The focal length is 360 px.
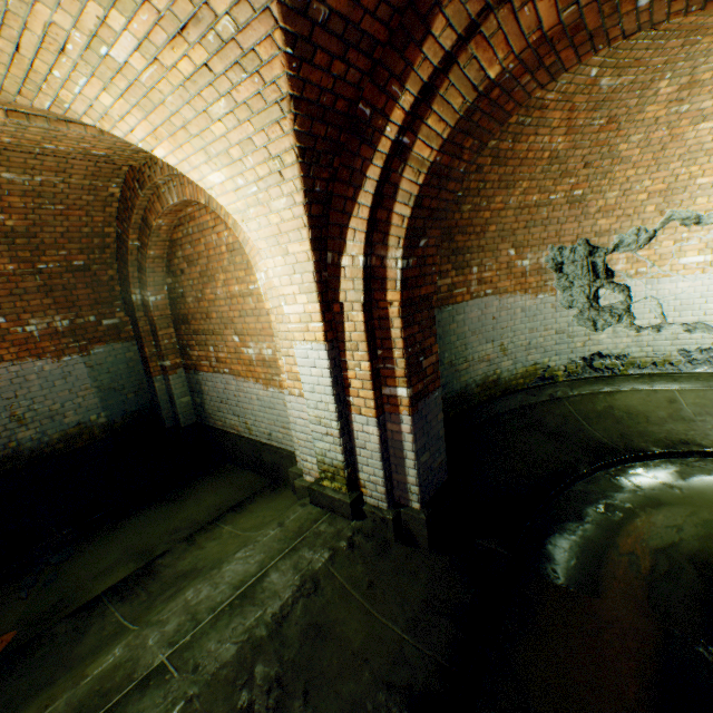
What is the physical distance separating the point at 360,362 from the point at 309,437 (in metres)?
1.31

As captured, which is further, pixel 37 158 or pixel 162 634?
pixel 37 158

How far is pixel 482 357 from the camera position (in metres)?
5.60

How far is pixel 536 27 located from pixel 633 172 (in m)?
4.19

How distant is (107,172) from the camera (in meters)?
4.93

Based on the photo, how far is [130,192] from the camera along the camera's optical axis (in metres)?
5.21

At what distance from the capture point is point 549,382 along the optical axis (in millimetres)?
6145

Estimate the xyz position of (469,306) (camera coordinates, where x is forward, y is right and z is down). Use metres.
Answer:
(5.26, 1.67, -0.73)

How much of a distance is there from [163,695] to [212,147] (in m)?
3.90

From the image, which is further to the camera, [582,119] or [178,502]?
[178,502]

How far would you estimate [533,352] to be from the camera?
19.6 feet

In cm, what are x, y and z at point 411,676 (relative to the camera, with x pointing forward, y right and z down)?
(253, 39, 227)

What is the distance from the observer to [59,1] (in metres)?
2.07

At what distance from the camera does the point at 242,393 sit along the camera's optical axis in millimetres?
5637

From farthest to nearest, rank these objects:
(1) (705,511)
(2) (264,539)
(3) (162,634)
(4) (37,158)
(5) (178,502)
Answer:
(5) (178,502) > (4) (37,158) > (1) (705,511) > (2) (264,539) > (3) (162,634)

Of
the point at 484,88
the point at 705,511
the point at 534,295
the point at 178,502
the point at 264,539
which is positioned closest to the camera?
the point at 484,88

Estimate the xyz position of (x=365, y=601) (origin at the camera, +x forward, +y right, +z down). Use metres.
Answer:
(3.03, 0.08, 2.08)

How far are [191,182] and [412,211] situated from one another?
126 inches

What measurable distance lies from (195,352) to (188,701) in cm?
490

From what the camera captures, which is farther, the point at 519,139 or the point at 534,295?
the point at 534,295

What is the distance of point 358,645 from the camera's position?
2.73 metres

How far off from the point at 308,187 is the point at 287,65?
785mm

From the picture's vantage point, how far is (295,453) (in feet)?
15.3
